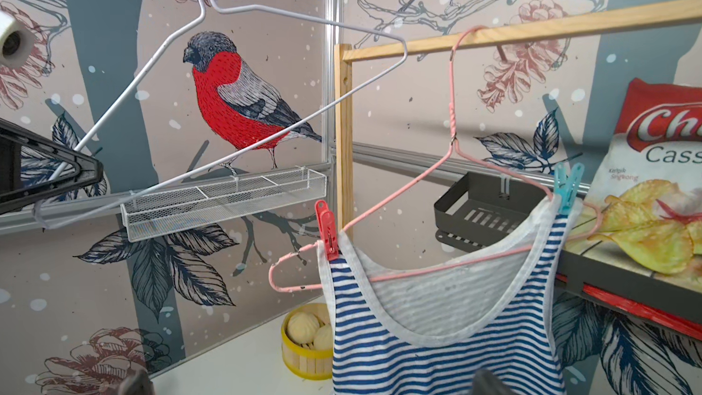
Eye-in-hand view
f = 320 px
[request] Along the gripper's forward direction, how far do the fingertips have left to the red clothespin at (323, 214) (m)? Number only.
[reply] 0.193
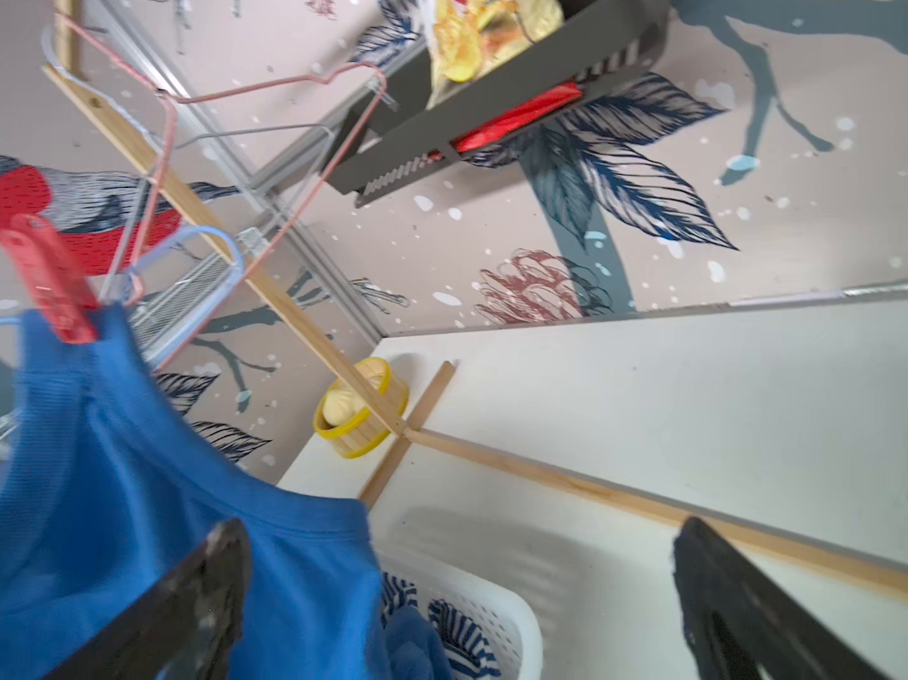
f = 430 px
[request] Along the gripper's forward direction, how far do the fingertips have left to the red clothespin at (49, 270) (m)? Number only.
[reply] 0.107
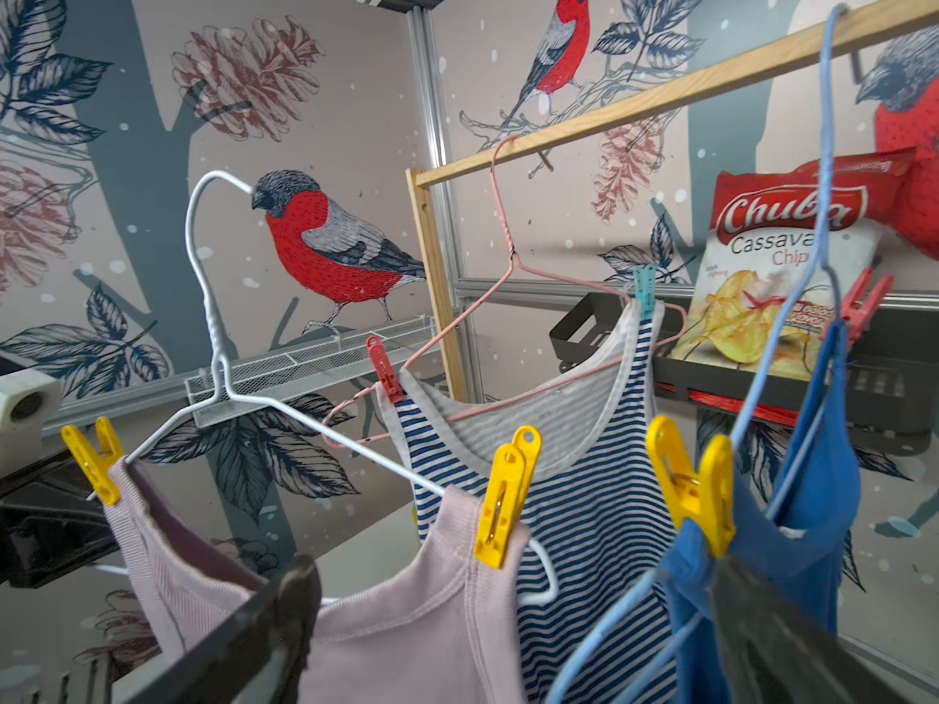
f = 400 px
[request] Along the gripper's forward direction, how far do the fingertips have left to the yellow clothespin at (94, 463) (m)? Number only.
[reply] 0.131
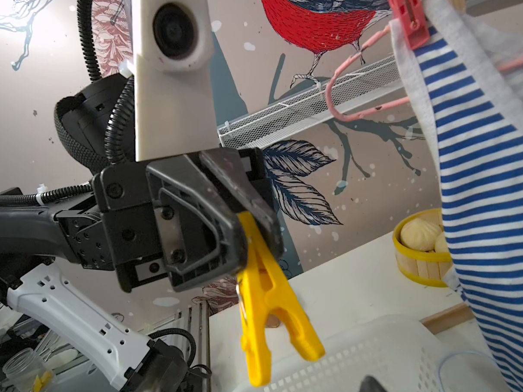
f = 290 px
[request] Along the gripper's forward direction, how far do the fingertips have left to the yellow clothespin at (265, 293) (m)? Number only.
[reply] 0.018
